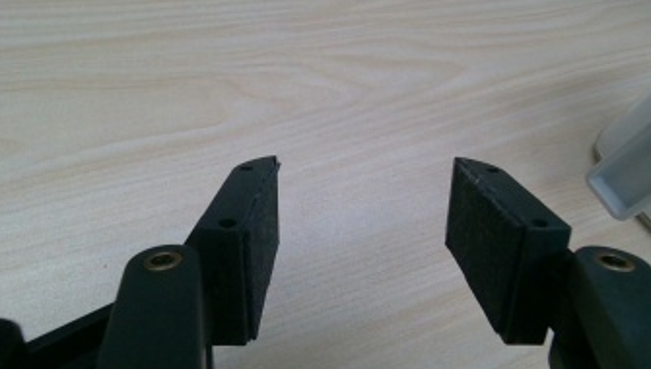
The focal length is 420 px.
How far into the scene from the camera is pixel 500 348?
14.3 centimetres

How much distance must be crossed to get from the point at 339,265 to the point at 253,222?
7.3 cm

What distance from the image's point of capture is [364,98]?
19.7cm

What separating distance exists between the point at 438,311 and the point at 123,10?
19.4 cm

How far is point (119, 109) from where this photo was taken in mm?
172

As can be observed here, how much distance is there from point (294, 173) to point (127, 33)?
10.5 cm

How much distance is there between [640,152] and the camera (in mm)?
140

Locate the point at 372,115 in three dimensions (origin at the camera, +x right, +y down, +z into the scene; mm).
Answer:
(21, -31, 192)

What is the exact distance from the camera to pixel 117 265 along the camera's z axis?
13.8 cm

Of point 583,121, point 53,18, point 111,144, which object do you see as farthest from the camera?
point 583,121

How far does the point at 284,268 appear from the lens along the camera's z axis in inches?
5.76

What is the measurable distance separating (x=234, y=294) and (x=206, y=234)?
1.3 cm

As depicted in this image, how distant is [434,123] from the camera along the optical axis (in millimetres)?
195

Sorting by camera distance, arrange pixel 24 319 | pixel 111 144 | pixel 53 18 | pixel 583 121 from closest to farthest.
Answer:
pixel 24 319, pixel 111 144, pixel 53 18, pixel 583 121

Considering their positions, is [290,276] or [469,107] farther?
[469,107]

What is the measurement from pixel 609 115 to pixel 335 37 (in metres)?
0.15

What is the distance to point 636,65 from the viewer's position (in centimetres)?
25.2

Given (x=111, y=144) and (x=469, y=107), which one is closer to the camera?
(x=111, y=144)

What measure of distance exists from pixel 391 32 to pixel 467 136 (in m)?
0.07

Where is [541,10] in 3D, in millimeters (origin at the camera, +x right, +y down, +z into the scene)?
(138, -111, 266)

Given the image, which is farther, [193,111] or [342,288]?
[193,111]

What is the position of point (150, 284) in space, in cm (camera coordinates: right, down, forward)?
(-2.8, 1.6, 6.8)

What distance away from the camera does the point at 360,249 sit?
0.15 m
